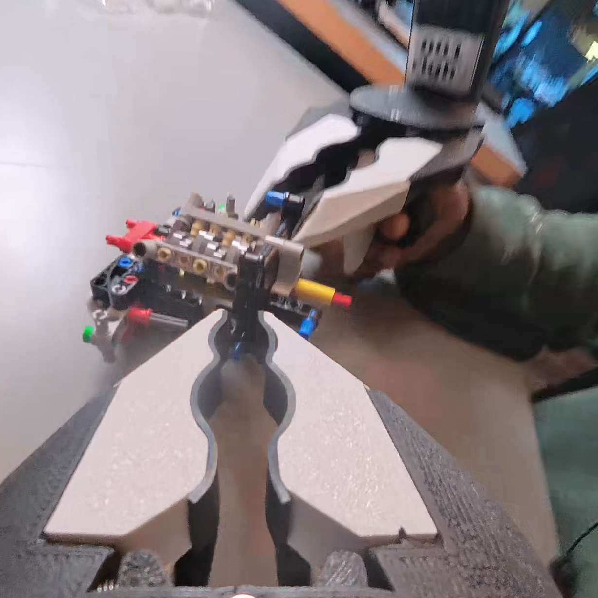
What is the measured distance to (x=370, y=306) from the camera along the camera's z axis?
311 mm

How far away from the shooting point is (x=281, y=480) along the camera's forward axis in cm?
6.9

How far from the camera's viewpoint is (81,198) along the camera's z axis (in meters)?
0.208

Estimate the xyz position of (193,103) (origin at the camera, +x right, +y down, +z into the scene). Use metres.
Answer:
(-0.094, -0.161, 0.349)

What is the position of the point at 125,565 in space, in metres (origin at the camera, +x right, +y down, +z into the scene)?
(-0.026, 0.040, 0.051)

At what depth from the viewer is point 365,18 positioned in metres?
0.701

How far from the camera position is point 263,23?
0.631 m

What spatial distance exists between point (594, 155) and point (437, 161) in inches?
40.86

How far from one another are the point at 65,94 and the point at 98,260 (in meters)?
0.139

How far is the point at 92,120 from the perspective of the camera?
25.6cm

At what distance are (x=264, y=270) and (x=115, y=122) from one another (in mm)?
198

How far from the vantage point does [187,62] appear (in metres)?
0.392

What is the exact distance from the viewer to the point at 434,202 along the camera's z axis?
0.874ft

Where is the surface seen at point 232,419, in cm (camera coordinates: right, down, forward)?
(-3.3, 5.8, 17.8)

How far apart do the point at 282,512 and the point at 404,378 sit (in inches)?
8.87

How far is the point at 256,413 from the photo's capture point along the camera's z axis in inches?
7.40
